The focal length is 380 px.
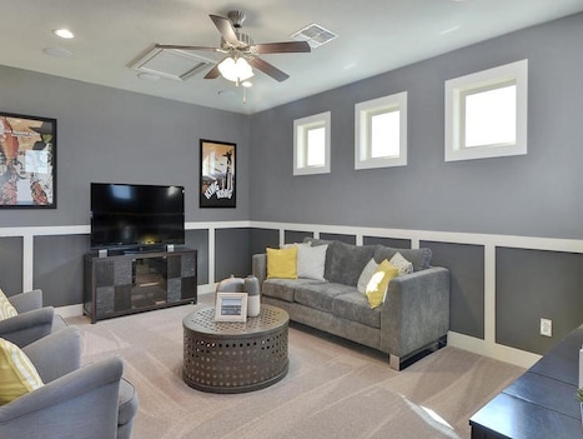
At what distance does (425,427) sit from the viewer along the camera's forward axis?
240cm

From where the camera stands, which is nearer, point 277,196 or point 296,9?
point 296,9

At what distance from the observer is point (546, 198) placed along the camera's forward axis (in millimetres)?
3092

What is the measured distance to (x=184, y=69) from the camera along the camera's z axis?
157 inches

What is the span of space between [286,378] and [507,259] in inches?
84.0

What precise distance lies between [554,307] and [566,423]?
2280 millimetres

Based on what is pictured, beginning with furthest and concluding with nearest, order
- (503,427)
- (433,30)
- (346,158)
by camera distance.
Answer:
(346,158)
(433,30)
(503,427)

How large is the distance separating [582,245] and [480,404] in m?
1.43

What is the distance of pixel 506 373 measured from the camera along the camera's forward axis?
3143 millimetres

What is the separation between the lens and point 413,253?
369 centimetres

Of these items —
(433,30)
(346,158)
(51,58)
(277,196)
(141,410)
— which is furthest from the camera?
(277,196)

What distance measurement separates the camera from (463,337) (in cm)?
366

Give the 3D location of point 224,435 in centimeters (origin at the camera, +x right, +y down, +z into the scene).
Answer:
(-39, 124, 228)

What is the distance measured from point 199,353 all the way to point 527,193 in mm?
2927

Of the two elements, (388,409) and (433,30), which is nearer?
(388,409)

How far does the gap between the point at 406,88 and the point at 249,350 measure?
306cm

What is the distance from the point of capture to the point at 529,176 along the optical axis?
317 centimetres

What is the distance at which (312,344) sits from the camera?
3.70 meters

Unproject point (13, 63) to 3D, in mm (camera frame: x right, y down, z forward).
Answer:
(-2994, -1683, 3843)

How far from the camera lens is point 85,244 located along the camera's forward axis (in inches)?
182

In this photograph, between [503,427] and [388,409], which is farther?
[388,409]

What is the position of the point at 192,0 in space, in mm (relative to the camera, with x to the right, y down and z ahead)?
(-717, -1590, 2588)

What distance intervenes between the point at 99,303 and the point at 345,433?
3.18 metres
